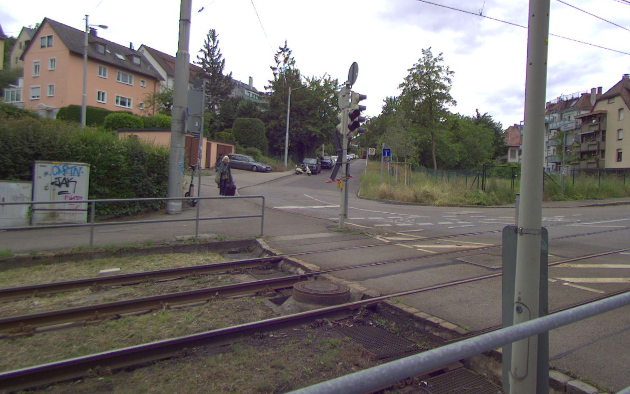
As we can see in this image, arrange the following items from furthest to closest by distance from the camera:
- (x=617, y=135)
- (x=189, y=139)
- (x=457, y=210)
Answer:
(x=617, y=135)
(x=189, y=139)
(x=457, y=210)

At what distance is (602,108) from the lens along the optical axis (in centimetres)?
6538

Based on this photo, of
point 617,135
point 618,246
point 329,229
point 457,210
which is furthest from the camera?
point 617,135

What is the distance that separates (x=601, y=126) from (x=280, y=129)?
52806mm

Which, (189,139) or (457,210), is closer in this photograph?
(457,210)

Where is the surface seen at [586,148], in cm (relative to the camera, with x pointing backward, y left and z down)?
(-6914, -4594, -788)

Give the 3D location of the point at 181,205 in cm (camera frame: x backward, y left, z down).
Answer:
(-1218, 396, 25)

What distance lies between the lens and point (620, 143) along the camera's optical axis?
6185cm

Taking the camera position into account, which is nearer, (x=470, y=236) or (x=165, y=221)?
(x=470, y=236)

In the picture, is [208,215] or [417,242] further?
[208,215]

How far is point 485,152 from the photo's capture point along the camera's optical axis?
76.5 m

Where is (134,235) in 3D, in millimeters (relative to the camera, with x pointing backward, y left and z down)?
(-8454, 3686, 753)

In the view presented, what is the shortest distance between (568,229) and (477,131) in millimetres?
70029

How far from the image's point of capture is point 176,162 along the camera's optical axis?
11.9m

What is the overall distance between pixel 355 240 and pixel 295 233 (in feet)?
4.61

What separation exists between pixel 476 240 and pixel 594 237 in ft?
9.22

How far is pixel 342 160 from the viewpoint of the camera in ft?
34.8

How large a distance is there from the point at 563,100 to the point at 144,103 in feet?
247

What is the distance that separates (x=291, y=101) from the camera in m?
49.3

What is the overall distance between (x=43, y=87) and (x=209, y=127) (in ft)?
60.8

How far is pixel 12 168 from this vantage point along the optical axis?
9.53 meters

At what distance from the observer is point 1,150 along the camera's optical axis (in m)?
9.36

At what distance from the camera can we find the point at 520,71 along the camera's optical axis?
2.25 m
